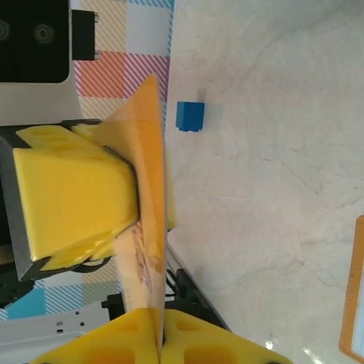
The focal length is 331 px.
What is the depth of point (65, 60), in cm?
15.3
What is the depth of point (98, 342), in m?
0.071
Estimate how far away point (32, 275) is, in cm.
11.9
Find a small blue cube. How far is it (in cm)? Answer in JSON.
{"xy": [189, 115], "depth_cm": 48.7}
